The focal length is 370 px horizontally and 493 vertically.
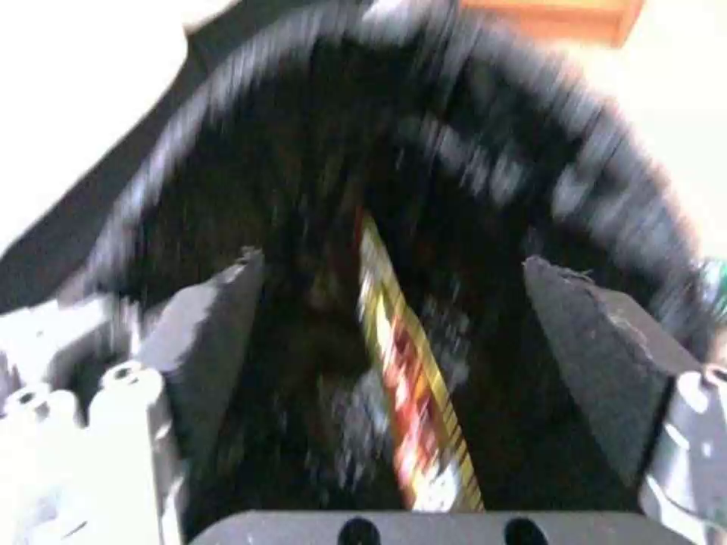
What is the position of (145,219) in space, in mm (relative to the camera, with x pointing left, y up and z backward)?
(107, 20, -179)

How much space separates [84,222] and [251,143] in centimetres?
39.8

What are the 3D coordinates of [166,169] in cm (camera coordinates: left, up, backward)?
(9.8, 4.0, -18.4)

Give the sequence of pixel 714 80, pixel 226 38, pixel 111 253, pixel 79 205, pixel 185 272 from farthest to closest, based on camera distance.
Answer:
pixel 714 80 > pixel 226 38 > pixel 79 205 > pixel 185 272 > pixel 111 253

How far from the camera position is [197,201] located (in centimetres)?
21.0

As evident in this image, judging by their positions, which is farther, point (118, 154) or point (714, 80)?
point (714, 80)

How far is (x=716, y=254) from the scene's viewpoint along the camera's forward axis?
20.79 inches

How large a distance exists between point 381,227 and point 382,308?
5.1cm

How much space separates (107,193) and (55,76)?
5.13 inches

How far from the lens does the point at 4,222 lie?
401 mm

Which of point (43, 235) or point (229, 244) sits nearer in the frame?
point (229, 244)

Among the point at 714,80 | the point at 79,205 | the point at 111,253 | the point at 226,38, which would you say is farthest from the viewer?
the point at 714,80

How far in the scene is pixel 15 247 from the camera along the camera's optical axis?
1.404 feet

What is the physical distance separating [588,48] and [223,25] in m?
0.81

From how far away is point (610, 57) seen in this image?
32.48 inches

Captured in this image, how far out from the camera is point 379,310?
29.4 cm

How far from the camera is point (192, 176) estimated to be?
204 millimetres

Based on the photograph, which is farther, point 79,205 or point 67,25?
point 79,205

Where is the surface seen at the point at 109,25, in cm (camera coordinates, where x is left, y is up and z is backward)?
(28.5, 20.9, -41.0)

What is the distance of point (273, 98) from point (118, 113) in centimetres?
35.3

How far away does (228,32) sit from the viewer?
56.9 cm

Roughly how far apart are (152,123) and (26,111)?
0.14 meters

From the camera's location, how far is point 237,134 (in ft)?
0.71
